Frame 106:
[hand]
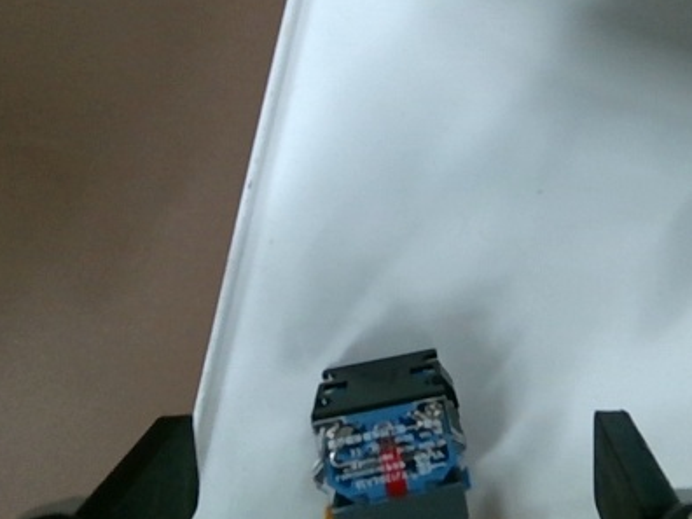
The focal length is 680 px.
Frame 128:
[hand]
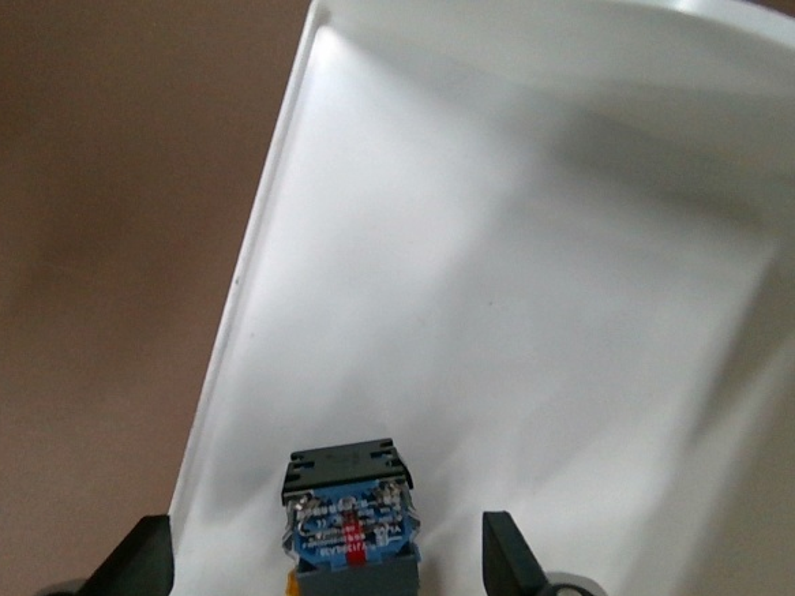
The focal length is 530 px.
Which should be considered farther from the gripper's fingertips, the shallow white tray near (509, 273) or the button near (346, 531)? the shallow white tray
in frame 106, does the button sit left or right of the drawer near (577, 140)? left
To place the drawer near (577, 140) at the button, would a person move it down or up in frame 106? down
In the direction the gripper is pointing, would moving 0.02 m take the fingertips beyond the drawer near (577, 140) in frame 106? nope
